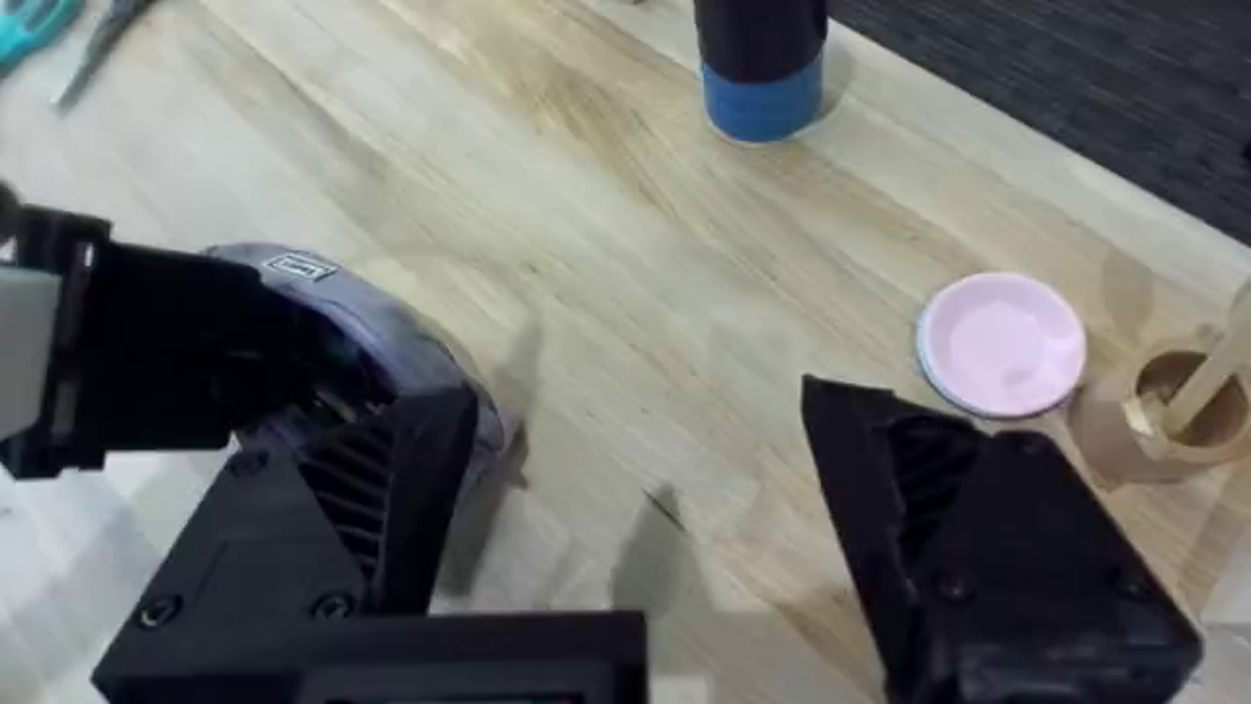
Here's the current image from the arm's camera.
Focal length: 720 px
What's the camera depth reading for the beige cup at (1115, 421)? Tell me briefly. Around 32.8 centimetres.
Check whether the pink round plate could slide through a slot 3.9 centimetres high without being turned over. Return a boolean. True
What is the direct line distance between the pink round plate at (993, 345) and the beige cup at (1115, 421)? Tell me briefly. Roughly 7.1 centimetres in a straight line.
